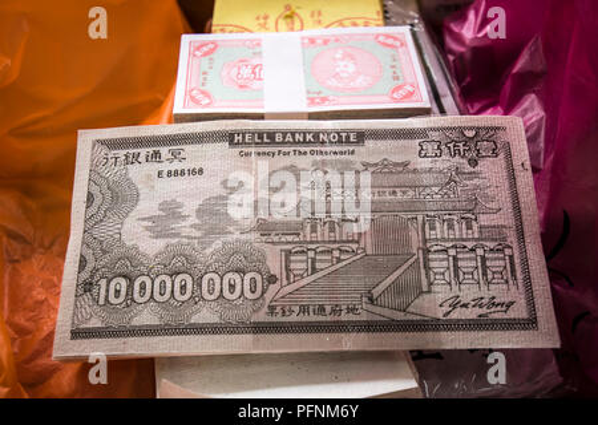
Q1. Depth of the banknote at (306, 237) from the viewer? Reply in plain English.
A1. I'd say 0.357 m.

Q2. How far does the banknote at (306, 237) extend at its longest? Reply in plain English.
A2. Best guess, 0.215 m.

